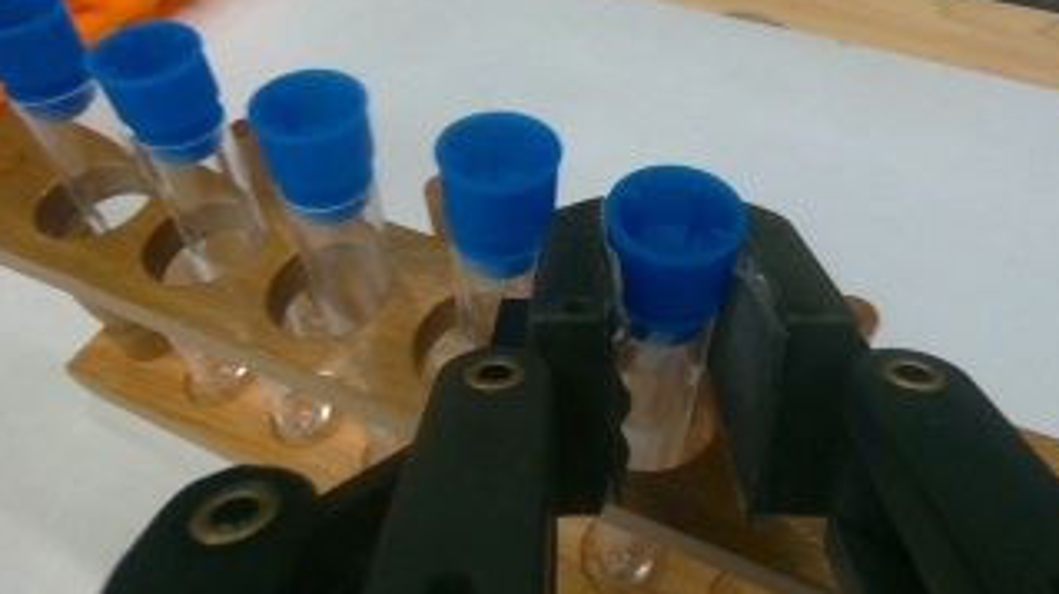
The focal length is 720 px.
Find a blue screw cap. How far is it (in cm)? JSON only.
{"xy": [675, 214], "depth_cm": 8.7}
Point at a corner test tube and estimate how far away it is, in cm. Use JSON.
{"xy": [496, 150], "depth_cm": 8.2}
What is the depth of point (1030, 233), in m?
0.24
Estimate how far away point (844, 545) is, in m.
0.07
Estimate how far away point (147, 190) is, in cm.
14.8
